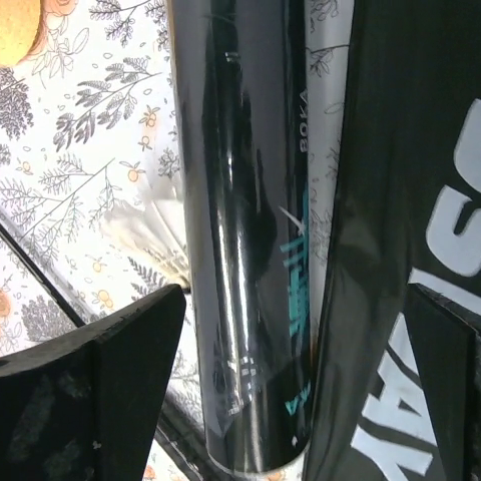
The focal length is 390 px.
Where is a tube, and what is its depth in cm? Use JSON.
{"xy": [242, 230], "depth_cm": 17.7}
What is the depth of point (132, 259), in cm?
29.2
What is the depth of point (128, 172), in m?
0.271
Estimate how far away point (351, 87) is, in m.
0.199
